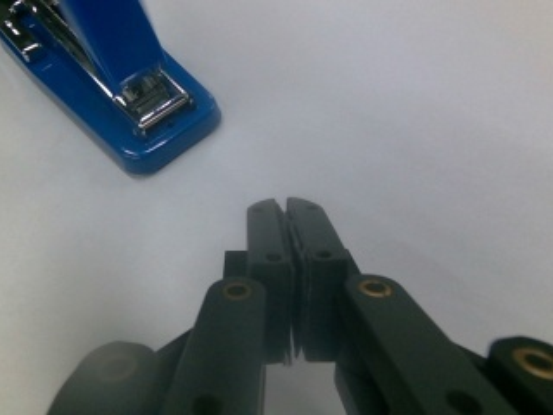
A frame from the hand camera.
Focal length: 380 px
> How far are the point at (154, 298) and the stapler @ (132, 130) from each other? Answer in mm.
Approximately 66mm.
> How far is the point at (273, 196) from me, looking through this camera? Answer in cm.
Approximately 14.9cm.
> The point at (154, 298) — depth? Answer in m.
Approximately 0.129m.
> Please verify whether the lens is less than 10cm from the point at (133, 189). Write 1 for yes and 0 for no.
0
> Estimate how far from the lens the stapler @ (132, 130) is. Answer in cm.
Approximately 14.5cm.
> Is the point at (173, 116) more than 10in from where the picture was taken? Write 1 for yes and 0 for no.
0
